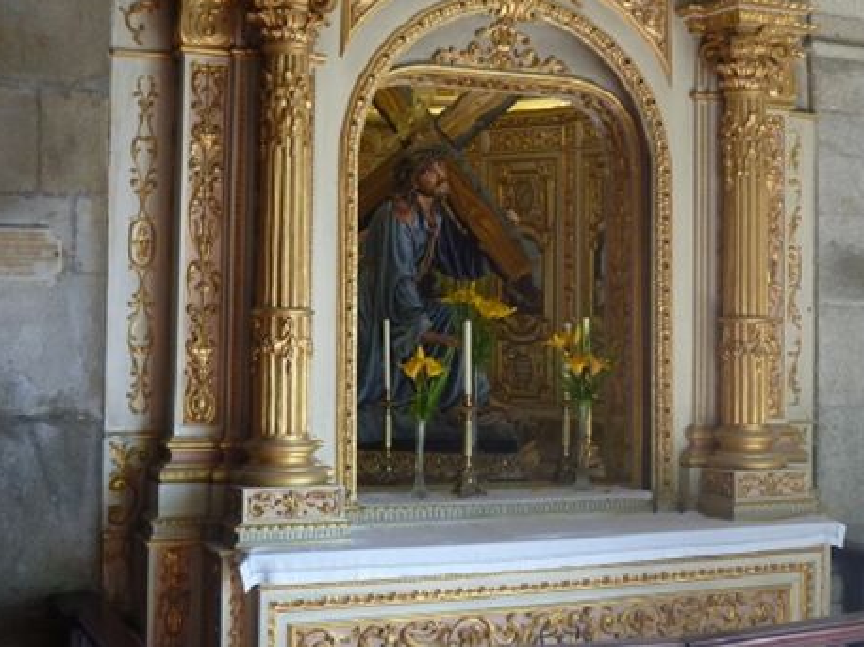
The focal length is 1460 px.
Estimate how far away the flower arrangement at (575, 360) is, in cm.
519.9
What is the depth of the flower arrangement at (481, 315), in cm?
518.4
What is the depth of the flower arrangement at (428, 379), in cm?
501.6
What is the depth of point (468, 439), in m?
4.977
